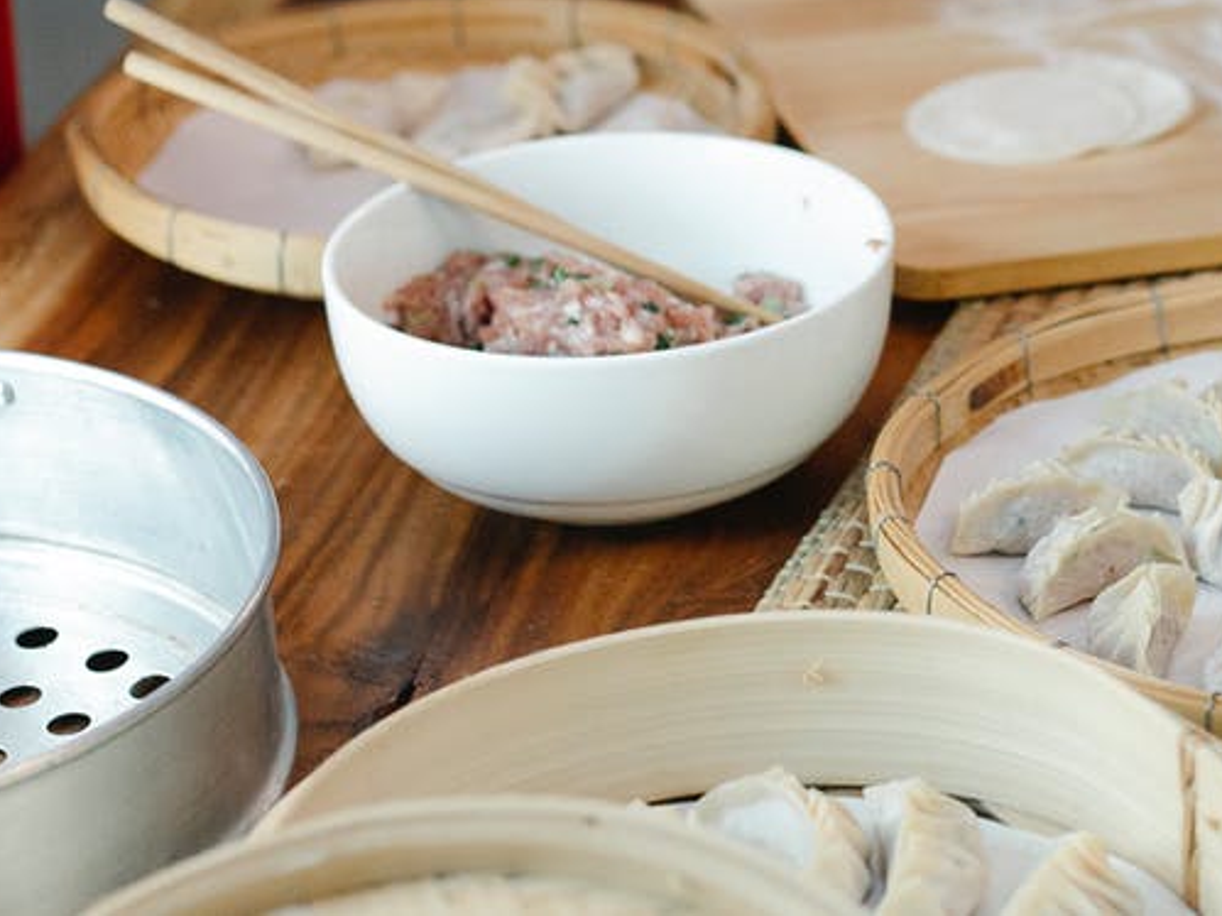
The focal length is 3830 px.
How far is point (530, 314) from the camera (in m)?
1.14
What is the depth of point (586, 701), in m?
0.96
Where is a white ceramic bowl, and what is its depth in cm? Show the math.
Position in the image: (650, 393)
Edges: (339, 371), (892, 282)
Apparent size = √((892 - 339)² + (371 - 282)²) = 560 px
Actual size ≈ 16.4 cm
Distance = focal length · actual size / apparent size = 3830 · 16.4 / 560 = 112.2 cm
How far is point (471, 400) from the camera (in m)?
1.09
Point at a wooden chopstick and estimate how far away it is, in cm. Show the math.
Position in the image: (368, 143)
Edges: (104, 13), (767, 319)
Apparent size = √((767 - 104)² + (319 - 13)²) = 730 px
Actual size ≈ 22.6 cm
Distance = focal length · actual size / apparent size = 3830 · 22.6 / 730 = 118.6 cm
